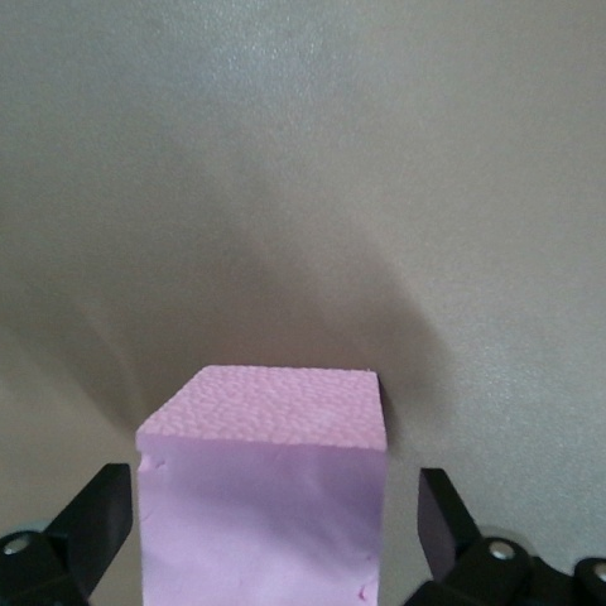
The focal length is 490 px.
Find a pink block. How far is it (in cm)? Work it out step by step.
Location: (261, 470)
Endpoints: (139, 486), (383, 486)
Size in pixels = 383 - 139 = 244 px
Actual size: about 5.9 cm
Distance = focal length * actual size / size in pixels = 490 * 5.9 / 244 = 11.8 cm
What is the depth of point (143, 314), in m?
0.174
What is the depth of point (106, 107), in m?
0.163
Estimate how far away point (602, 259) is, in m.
0.158
